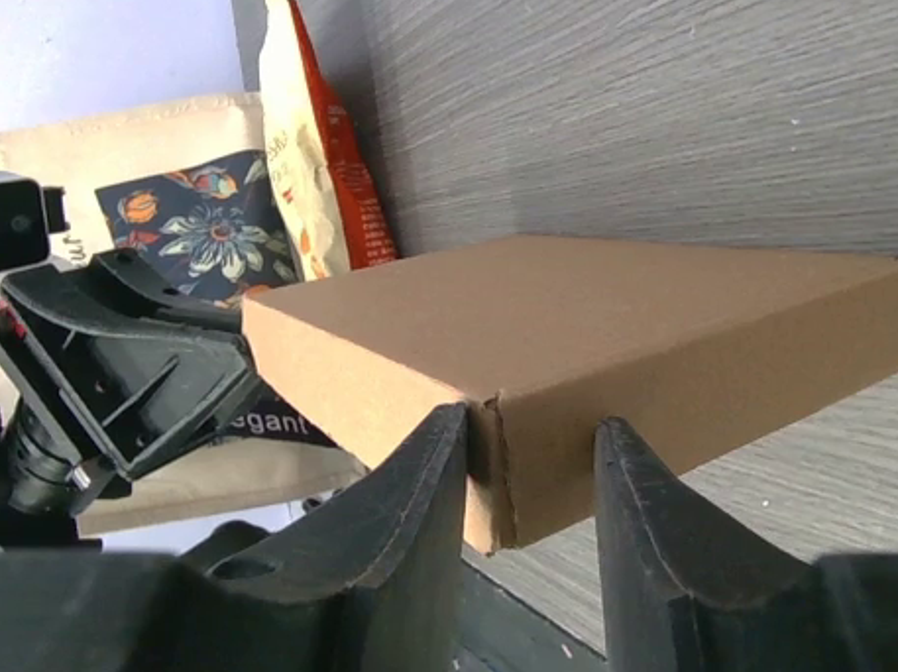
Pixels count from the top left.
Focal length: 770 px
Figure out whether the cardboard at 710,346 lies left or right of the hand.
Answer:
right
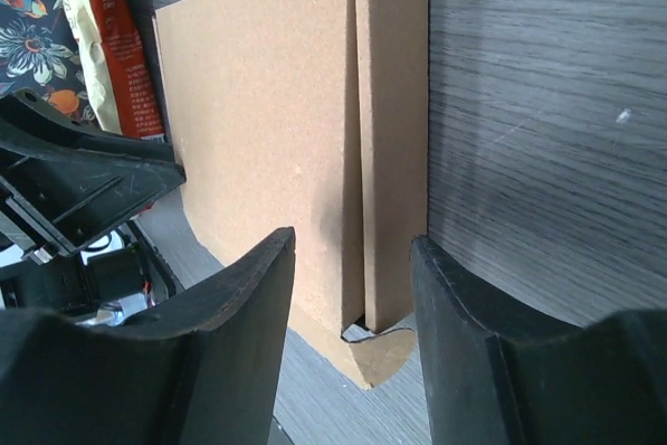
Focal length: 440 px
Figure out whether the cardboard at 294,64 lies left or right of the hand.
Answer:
left
